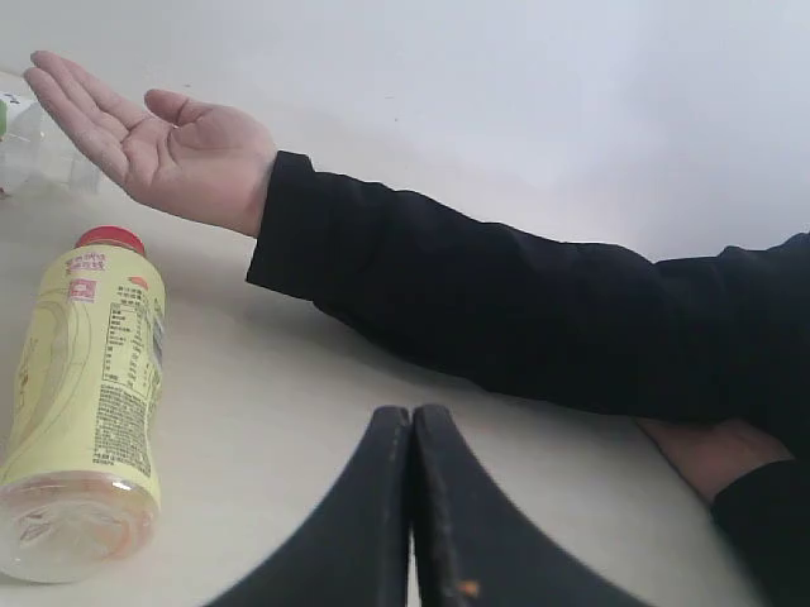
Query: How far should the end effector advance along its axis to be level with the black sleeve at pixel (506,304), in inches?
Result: Around 10.0 inches to go.
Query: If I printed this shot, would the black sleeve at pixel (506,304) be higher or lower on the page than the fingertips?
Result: In the shot, the black sleeve at pixel (506,304) appears higher than the fingertips.
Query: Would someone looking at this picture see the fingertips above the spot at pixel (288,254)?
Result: No.
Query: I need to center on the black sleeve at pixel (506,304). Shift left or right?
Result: Should be right.
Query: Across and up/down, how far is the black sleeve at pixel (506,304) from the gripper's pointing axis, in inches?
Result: It's 2.6 inches right and 3.0 inches down in the gripper's frame.
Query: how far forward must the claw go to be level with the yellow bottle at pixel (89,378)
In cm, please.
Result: Estimated 13.7 centimeters.
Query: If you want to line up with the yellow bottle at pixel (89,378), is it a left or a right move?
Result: From what I can see, left.
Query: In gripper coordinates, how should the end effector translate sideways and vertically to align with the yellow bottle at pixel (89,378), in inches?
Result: Shift 5.3 inches left and 2.3 inches down.
